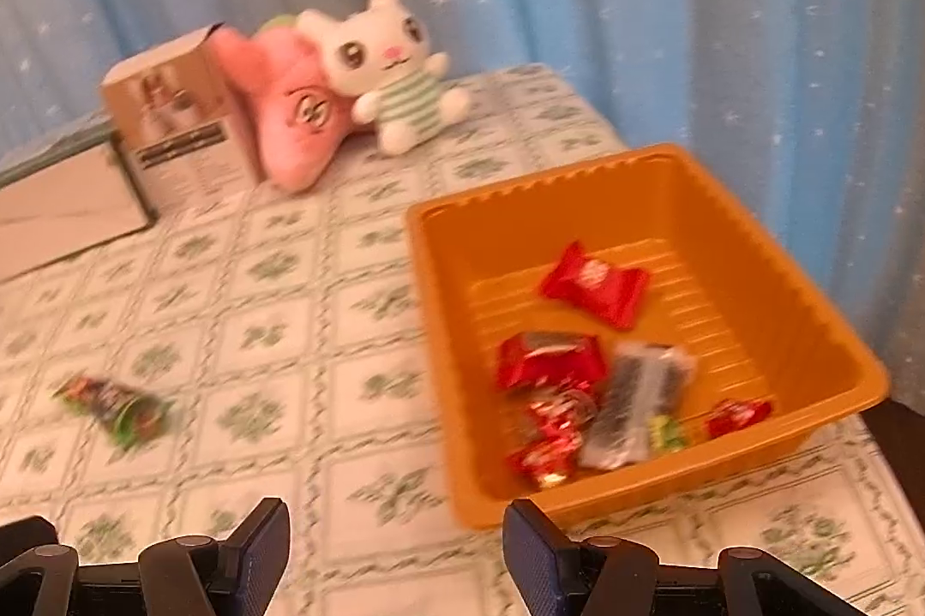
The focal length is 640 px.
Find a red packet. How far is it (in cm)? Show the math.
Location: (596, 284)
Endpoints: (584, 311), (605, 261)
Size in pixels = √((605 - 584)² + (311 - 261)²) = 54 px
Actual size ≈ 3.5 cm
Depth = focal length × actual size / size in pixels = 640 × 3.5 / 54 = 41.5 cm
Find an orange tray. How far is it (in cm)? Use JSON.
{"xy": [818, 314], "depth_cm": 27.6}
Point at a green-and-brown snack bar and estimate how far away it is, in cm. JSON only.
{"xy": [113, 405], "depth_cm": 46.6}
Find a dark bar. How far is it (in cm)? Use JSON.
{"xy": [634, 400], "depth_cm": 32.7}
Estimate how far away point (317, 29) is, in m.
0.609
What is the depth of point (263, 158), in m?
0.666
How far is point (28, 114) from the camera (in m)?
0.998
